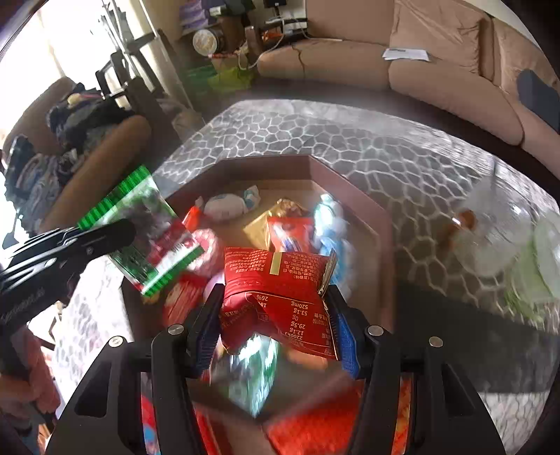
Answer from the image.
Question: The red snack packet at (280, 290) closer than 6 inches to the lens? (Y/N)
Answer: Y

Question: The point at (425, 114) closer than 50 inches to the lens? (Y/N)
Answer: Y

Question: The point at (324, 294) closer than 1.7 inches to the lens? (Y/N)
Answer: N

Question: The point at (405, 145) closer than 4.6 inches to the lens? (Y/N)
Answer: N

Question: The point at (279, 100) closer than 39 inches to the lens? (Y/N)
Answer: Y

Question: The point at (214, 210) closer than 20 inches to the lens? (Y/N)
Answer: Y

